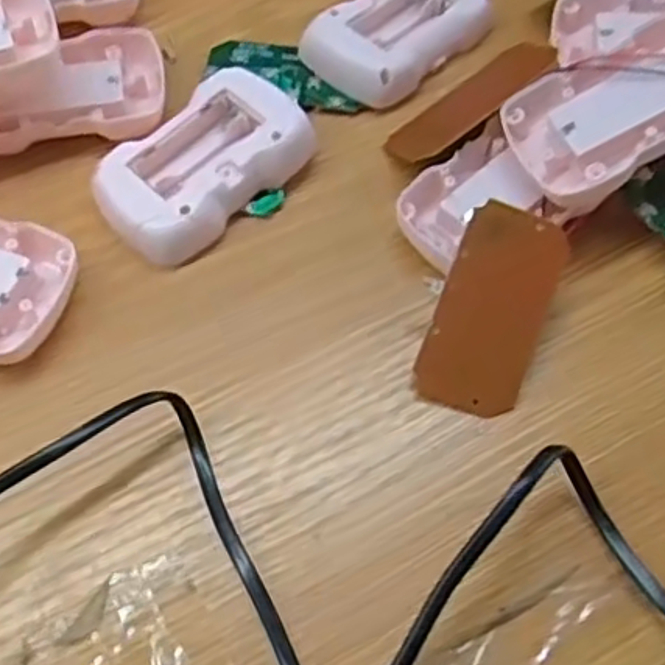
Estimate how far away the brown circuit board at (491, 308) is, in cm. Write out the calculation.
Edges: (529, 211), (455, 410)
Physical size ≈ 7.6 cm
Apparent size = √((529 − 455)² + (410 − 211)²) = 212 px
Focal length ≈ 880 px
Depth = focal length × physical size / apparent size = 880 × 7.6 / 212 = 31.5 cm
